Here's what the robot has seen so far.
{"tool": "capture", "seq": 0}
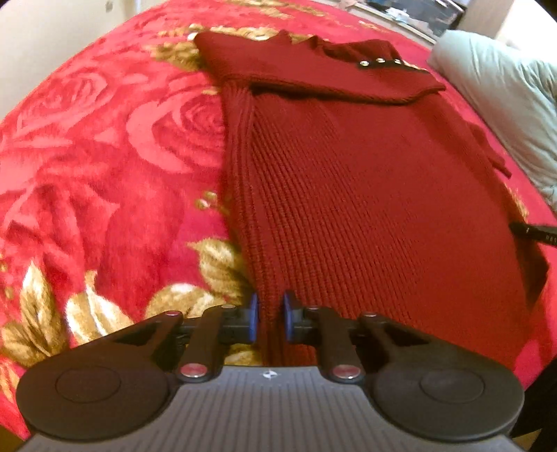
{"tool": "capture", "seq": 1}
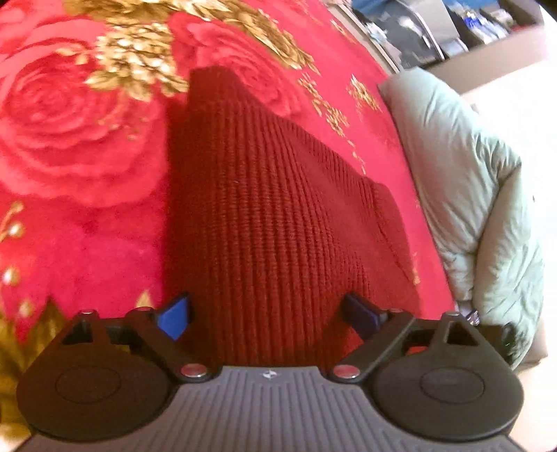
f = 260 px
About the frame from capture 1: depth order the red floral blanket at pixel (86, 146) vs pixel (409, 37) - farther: Pixel (409, 37)
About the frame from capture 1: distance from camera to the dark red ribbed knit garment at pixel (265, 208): 13.9 centimetres
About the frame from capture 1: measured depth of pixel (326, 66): 55.4 centimetres
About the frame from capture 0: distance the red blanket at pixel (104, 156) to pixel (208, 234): 15.0 centimetres
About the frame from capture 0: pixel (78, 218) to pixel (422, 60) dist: 144.6 centimetres
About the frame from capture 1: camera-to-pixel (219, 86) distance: 19.2 centimetres
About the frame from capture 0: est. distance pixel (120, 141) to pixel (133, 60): 26.0 centimetres
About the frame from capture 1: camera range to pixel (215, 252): 13.2 centimetres
